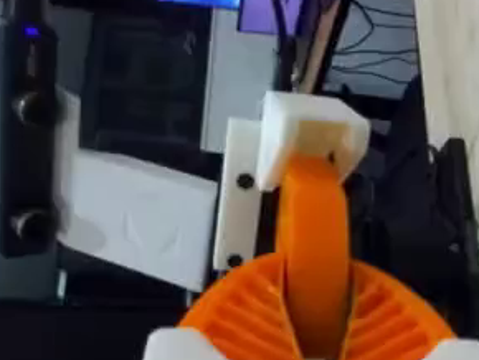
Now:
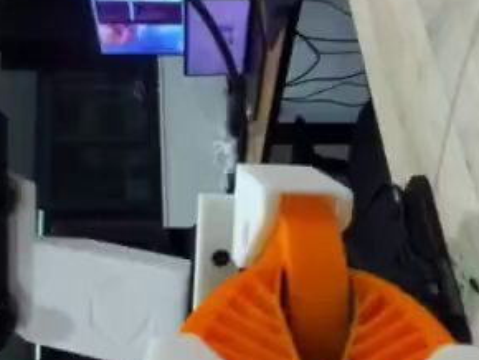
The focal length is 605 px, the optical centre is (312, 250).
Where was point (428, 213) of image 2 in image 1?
[460, 176]
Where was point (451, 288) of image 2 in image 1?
[472, 249]
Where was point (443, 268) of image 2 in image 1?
[466, 230]
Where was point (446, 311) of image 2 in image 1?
[464, 270]
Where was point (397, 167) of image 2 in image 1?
[435, 129]
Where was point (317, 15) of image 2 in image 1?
out of view
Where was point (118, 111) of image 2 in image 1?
[166, 62]
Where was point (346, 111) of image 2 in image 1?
[392, 86]
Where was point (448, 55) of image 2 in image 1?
out of view
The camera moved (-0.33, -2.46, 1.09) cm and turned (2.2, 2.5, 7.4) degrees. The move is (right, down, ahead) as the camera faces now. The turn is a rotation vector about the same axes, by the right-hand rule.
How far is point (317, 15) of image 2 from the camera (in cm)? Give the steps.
Match in image 1: out of view, so can't triangulate
Depth by eye ≈ 196.2 cm
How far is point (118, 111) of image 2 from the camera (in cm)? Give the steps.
Match in image 1: (166, 62)
Lens distortion: small
Corrected for the turn = (166, 62) rotated by (-2.2, -2.5, -7.4) degrees = (118, 107)
Shift in y = 107 - 111 = -4 px, too small to triangulate
Depth by eye ≈ 358.0 cm
